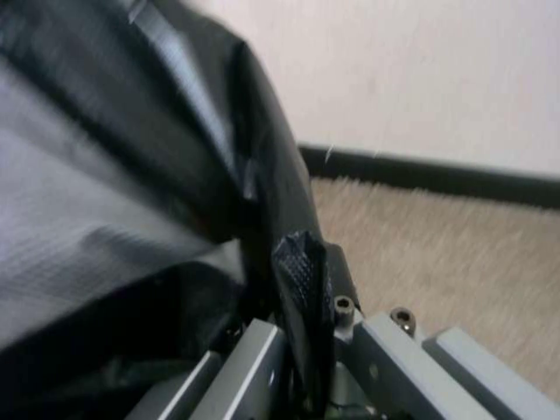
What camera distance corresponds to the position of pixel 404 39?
0.34 metres

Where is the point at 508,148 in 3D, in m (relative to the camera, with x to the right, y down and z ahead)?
(0.325, -0.066, 0.395)

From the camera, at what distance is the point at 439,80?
1.175 feet

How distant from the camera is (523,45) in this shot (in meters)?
0.32

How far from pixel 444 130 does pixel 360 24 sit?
0.561ft

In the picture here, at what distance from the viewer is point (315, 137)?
1.457 ft

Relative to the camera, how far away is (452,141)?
40.4cm

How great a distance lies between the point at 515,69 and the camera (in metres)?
0.33

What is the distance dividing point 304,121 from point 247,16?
0.448 feet

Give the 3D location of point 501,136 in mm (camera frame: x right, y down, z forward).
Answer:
(308, -77, 386)

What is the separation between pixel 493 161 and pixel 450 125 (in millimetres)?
86

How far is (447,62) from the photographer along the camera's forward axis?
34.5 cm

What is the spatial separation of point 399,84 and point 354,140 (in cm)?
8.9

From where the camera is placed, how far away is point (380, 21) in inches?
13.04

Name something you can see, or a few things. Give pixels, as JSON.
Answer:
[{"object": "trash bag", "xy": [146, 174]}]
